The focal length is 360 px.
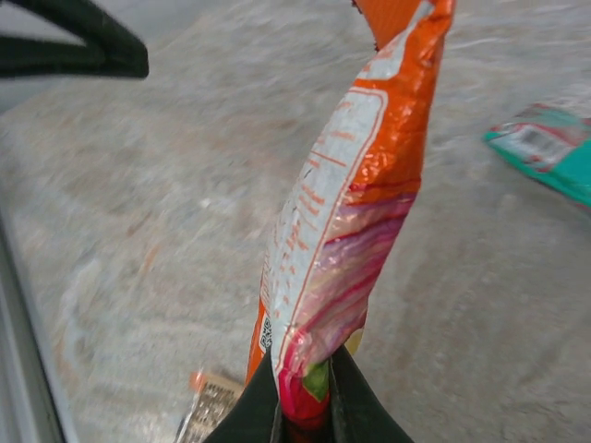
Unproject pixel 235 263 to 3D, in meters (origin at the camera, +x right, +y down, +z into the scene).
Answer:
(-0.050, 0.032, 0.283)

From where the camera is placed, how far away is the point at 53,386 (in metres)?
0.258

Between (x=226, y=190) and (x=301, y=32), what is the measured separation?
27.5cm

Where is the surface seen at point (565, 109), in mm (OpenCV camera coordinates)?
(194, -82, 259)

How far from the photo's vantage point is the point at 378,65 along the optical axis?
0.063m

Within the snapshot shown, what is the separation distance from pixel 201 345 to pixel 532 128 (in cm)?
28.4

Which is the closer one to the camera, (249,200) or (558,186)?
(558,186)

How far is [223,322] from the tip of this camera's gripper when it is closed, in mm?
174

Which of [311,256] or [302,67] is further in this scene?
[302,67]

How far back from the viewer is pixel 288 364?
66 mm

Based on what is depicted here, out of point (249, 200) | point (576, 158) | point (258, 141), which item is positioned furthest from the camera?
point (258, 141)

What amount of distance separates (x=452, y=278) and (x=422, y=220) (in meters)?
0.050

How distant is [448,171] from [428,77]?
0.253 metres

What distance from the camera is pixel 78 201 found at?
14.73 inches

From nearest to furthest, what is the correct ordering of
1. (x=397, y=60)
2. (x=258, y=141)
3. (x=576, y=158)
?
(x=397, y=60)
(x=576, y=158)
(x=258, y=141)

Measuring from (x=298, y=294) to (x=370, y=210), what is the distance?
0.82 inches

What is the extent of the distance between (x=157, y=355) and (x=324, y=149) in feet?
0.772

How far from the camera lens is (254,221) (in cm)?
30.4

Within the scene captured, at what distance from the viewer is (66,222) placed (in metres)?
0.359

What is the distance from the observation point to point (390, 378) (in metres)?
0.210

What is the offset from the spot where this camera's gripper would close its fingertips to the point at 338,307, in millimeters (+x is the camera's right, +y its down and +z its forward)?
(5, -19, -27)

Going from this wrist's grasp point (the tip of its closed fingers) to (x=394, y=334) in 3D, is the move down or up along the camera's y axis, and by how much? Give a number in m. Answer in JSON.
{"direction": "down", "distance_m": 0.035}

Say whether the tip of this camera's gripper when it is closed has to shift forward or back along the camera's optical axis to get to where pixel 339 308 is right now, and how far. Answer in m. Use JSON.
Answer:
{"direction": "back", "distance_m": 0.026}

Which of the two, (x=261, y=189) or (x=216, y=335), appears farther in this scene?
(x=261, y=189)

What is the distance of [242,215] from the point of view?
1.022ft

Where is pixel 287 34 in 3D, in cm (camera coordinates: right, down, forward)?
(-1.5, -25.2, 48.3)

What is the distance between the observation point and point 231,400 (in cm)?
20.9
